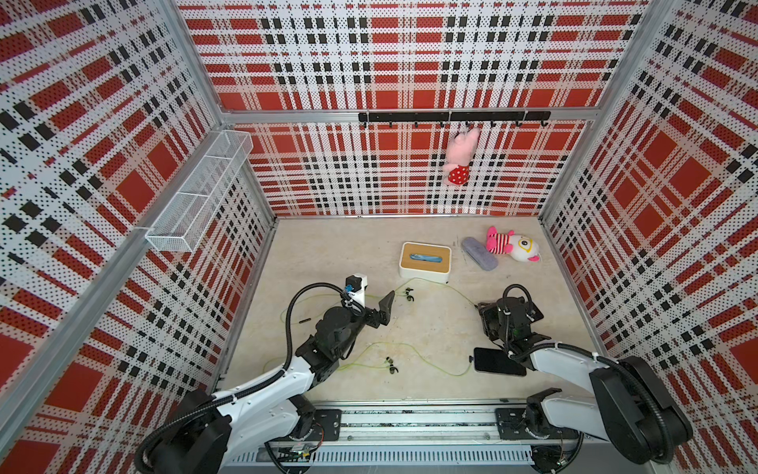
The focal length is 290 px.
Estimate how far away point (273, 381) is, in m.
0.521
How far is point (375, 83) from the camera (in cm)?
85.4
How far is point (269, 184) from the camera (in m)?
1.141
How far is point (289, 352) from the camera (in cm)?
58.3
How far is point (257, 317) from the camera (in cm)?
95.5
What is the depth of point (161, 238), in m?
0.667
